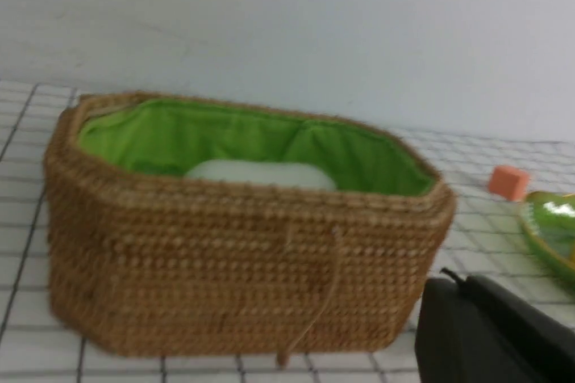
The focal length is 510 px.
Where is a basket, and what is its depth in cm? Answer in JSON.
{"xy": [242, 269], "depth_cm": 28.4}
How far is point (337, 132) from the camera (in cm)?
44.2
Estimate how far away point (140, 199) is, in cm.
26.0
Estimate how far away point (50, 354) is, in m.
0.30
